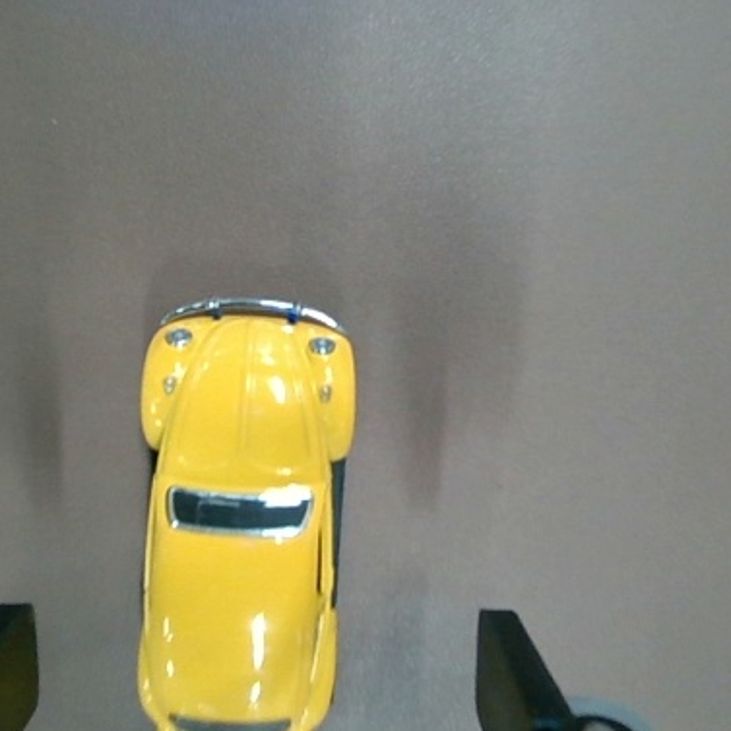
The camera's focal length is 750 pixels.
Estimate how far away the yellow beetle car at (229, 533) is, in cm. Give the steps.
Actual size ≈ 4.0 cm
Edges: (148, 532), (338, 535)
Size in the image = √((338 - 148)² + (535 - 532)²) = 190 px
Depth = focal length × actual size / size in the image = 750 × 4.0 / 190 = 15.8 cm
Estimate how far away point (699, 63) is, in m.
0.171
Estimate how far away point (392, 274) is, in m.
0.176
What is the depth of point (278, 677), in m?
0.155
